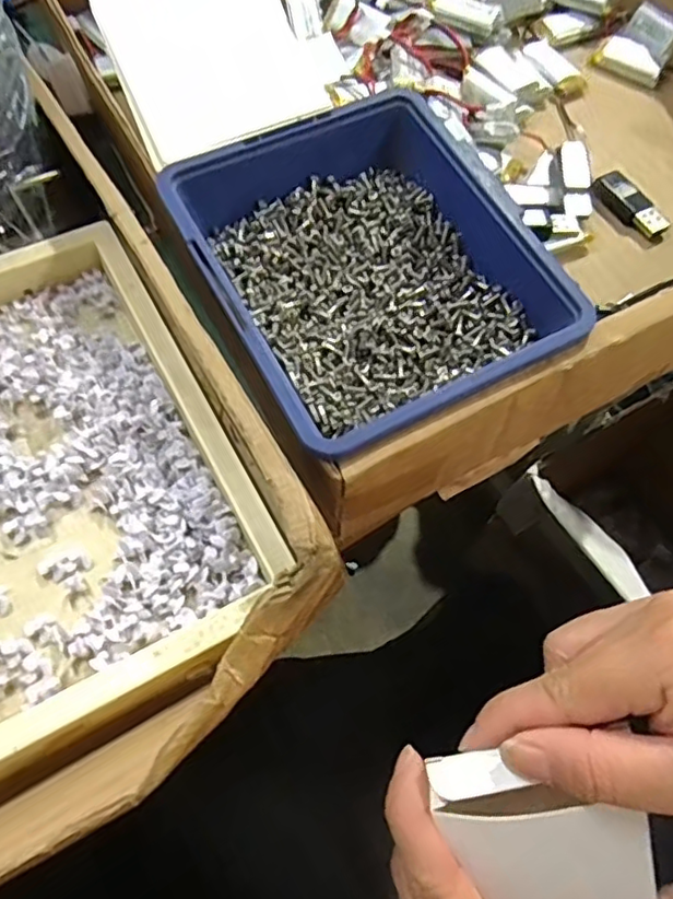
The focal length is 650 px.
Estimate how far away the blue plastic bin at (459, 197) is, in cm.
26.7
